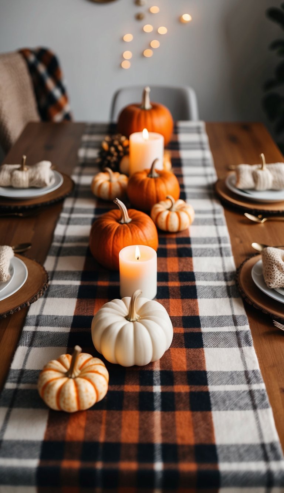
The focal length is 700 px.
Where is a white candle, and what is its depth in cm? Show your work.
Location: (138, 271)
Endpoints: (137, 245), (143, 297)
Apparent size = √((143 − 137)² + (297 − 245)²) = 52 px
Actual size ≈ 9.4 cm
Distance = focal length × actual size / apparent size = 700 × 9.4 / 52 = 126.5 cm
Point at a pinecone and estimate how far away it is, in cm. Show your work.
Location: (112, 151)
Endpoints: (102, 169), (122, 135)
Apparent size = √((122 − 102)² + (169 − 135)²) = 39 px
Actual size ≈ 10.2 cm
Distance = focal length × actual size / apparent size = 700 × 10.2 / 39 = 183.1 cm
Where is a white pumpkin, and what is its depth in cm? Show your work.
Location: (132, 331)
Endpoints: (91, 331), (172, 330)
Apparent size = √((172 − 91)² + (331 − 330)²) = 81 px
Actual size ≈ 12.9 cm
Distance = focal length × actual size / apparent size = 700 × 12.9 / 81 = 111.5 cm
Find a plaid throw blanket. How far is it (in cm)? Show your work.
Location: (47, 84)
Endpoints: (35, 49), (60, 121)
Apparent size = √((60 − 35)² + (121 − 49)²) = 76 px
Actual size ≈ 31.0 cm
Distance = focal length × actual size / apparent size = 700 × 31.0 / 76 = 285.5 cm
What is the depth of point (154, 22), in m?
2.995
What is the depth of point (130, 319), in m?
1.120
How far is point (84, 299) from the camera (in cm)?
128.5
